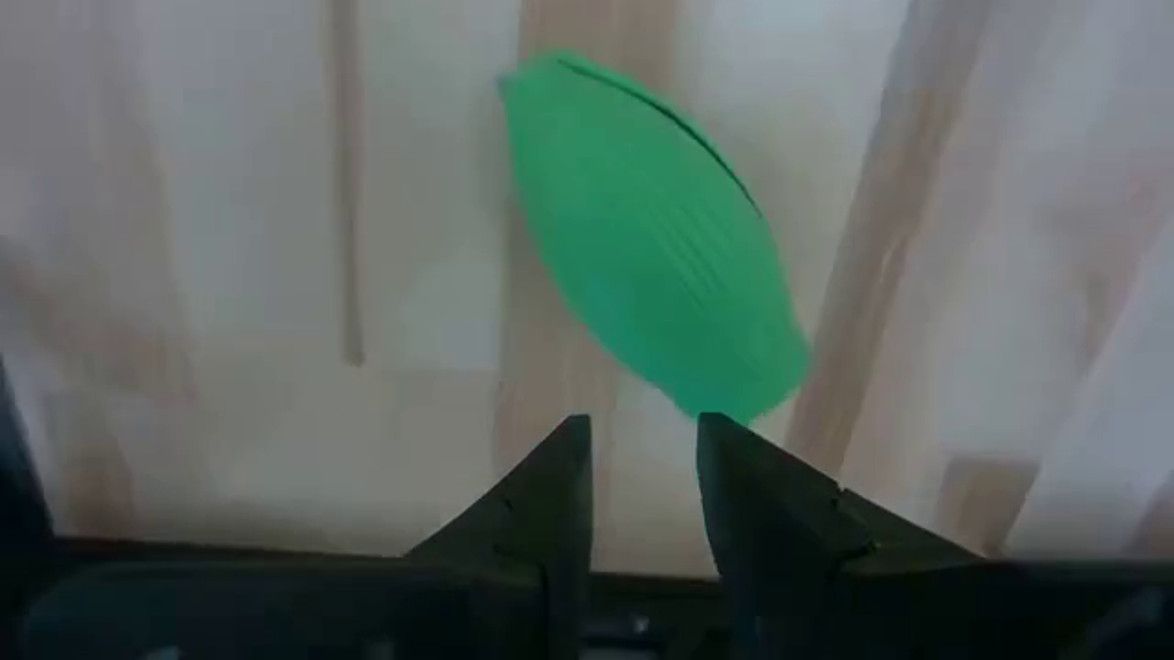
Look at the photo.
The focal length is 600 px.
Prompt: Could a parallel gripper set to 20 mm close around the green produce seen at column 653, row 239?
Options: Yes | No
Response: No

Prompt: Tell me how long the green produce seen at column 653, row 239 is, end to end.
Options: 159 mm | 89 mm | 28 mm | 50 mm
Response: 89 mm

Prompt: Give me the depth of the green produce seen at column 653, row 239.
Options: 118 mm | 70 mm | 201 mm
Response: 118 mm

